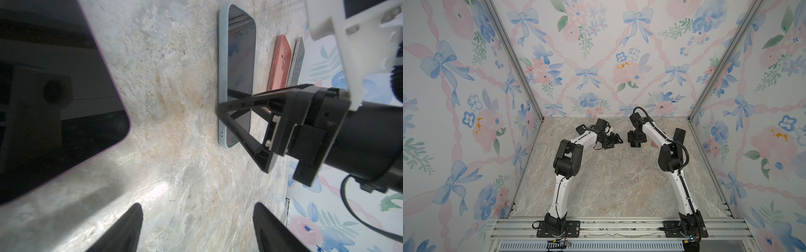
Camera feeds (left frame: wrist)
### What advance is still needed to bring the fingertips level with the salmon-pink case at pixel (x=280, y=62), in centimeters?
26.2 cm

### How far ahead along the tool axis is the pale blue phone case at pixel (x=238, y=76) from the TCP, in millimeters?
123 mm

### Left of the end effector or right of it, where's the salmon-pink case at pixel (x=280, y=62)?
right

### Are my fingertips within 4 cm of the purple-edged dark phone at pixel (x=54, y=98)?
nope

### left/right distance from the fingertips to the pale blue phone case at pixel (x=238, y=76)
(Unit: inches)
right: 2.1 in

